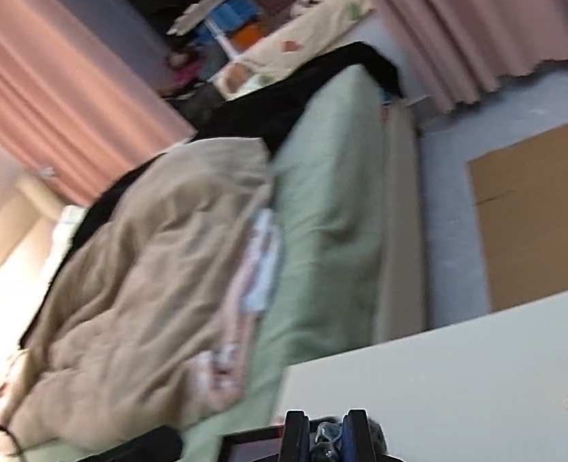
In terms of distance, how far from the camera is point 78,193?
225.1cm

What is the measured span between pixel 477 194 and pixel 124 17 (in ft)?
8.014

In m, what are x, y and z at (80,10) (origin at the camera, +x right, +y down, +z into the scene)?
(-1.191, -1.351, 2.023)

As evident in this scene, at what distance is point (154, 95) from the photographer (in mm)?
1831

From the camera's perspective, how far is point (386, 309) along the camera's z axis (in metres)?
0.641

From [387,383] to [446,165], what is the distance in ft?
3.851

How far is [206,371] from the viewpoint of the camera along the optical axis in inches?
16.52

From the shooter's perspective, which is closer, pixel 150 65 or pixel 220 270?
pixel 220 270

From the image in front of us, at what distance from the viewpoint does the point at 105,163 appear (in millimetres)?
2106

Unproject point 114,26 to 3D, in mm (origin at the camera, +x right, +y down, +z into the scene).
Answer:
(-1060, -1327, 2271)

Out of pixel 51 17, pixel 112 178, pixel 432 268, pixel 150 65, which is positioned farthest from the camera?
pixel 150 65

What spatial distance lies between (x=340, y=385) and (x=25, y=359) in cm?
91.9

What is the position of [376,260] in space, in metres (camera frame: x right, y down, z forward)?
(0.152, 0.047, 0.685)

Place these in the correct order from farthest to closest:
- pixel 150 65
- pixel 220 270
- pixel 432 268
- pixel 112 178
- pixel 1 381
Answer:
pixel 150 65 → pixel 112 178 → pixel 1 381 → pixel 432 268 → pixel 220 270

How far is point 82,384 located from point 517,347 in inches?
25.76

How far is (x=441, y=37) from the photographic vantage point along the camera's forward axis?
1.302 m

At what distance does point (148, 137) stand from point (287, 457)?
203.6 cm

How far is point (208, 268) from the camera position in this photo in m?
0.589

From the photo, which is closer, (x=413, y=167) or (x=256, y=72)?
(x=413, y=167)

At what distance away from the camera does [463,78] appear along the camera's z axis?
1374mm

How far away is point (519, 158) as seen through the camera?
108.9 centimetres

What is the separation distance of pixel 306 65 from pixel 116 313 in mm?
966
